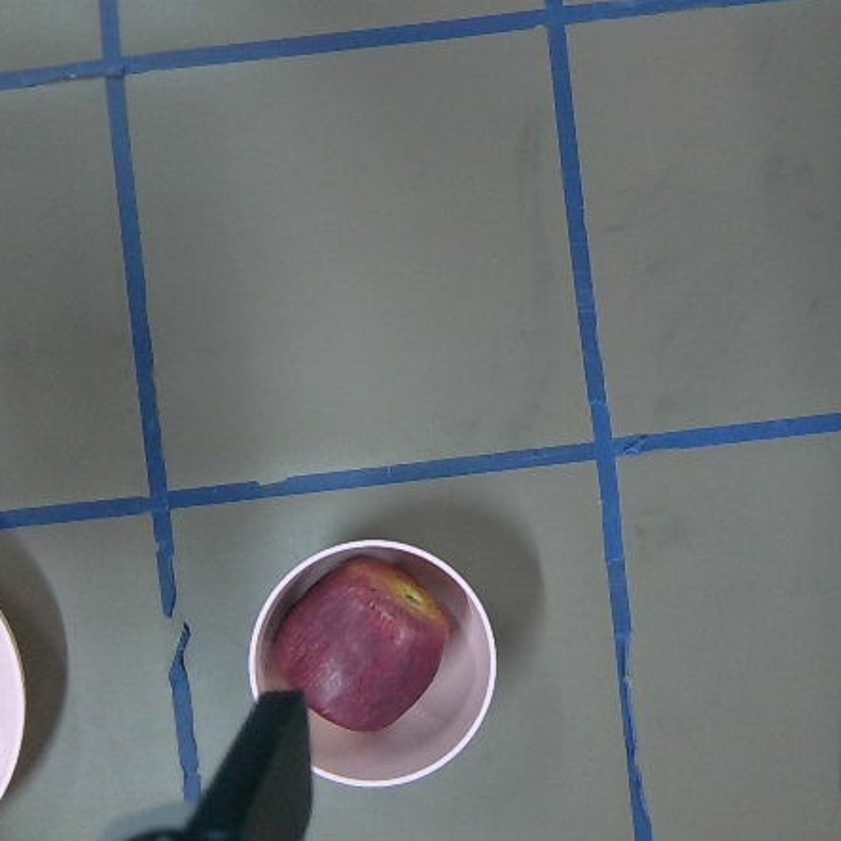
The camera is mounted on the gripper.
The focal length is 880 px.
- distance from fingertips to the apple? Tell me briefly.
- My estimate: 27.2 centimetres.
